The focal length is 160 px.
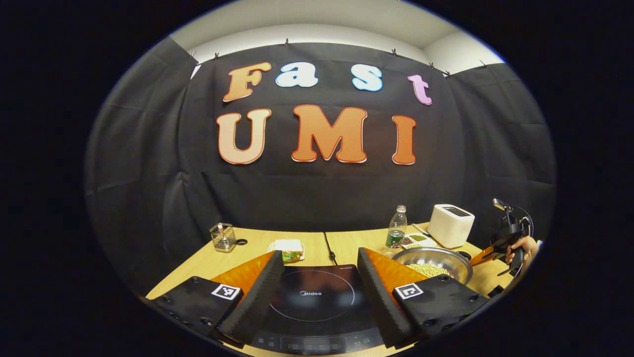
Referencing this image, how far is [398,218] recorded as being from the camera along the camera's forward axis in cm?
45.2

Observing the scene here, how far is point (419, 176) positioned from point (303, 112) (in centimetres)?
66.7

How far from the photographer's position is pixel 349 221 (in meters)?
0.745

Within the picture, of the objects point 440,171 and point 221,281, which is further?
point 440,171

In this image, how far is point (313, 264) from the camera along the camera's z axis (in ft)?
1.479

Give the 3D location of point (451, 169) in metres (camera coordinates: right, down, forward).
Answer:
(0.778, -0.061, 0.655)

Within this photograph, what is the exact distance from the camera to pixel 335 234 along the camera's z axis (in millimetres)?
671

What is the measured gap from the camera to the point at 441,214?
1.652 ft

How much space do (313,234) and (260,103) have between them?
0.743m

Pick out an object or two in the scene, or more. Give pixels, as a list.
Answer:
- induction cooktop (314, 297)

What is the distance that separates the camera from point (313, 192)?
727 millimetres

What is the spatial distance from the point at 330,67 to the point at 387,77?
315 mm

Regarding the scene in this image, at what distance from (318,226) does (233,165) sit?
54.3cm

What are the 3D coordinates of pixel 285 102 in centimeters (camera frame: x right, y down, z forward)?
(-14.3, -40.7, 65.1)

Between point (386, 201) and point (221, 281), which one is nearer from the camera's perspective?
point (221, 281)

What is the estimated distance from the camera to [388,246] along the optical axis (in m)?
0.459

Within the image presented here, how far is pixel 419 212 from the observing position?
70.3 cm
